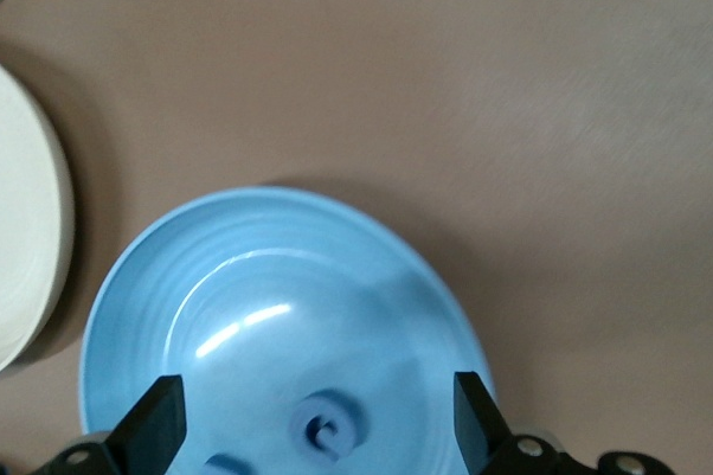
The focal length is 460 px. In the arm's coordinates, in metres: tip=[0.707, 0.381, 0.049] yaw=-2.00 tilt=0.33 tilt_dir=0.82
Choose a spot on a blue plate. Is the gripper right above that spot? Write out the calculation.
Blue plate: at (315, 340)
Spot straight below the gripper: (357, 343)
Error right in the picture ≈ -0.020 m
Error up in the picture ≈ 0.000 m
Picture right, in the arm's axes = (cos(yaw), sin(yaw)) = (cos(-2.00), sin(-2.00)) = (-0.416, -0.909)
Picture up, in the arm's axes = (-sin(yaw), cos(yaw)) = (0.909, -0.416)
Move = error right × picture right + error up × picture up = -0.020 × (-0.416, -0.909) + 0.000 × (0.909, -0.416) = (0.008, 0.018) m
New position = tip + move = (0.707, 0.381) + (0.008, 0.018) = (0.715, 0.399) m
Distance to move = √(0.008² + 0.018²) = 0.01970 m
Lined up (within 0.02 m)? 0.01970 < 0.02, so yes
